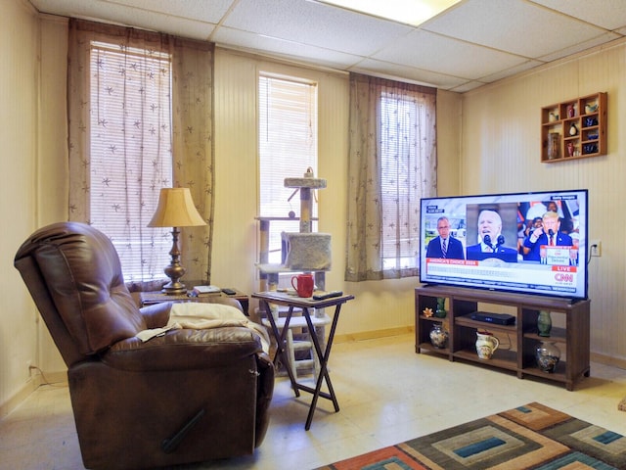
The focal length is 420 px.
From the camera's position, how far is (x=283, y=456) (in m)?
1.98

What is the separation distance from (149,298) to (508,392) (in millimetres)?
2428

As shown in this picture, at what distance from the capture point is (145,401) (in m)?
1.71

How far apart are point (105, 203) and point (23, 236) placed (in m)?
0.53

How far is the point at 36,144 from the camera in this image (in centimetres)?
284

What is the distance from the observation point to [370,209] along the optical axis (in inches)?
156

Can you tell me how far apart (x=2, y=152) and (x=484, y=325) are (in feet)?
11.1

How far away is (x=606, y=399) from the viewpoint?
265cm

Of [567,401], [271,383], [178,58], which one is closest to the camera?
[271,383]

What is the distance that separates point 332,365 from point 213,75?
244 cm

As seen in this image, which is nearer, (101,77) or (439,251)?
(101,77)

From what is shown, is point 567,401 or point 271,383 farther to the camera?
point 567,401

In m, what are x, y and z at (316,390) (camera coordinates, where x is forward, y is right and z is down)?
(2.34, 0.02, 0.86)

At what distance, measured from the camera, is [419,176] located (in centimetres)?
423

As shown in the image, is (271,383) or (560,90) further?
(560,90)

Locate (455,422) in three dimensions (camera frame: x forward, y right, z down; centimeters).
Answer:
(233, 79, 103)

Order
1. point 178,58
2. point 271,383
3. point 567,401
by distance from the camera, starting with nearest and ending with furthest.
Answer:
point 271,383
point 567,401
point 178,58

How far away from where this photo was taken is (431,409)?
2500 mm

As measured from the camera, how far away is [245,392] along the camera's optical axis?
181cm

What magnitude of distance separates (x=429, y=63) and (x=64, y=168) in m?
3.03

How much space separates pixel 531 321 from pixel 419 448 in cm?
157

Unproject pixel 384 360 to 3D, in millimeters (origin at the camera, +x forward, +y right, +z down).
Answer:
(3418, 582, 1017)

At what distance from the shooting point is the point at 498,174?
4148mm
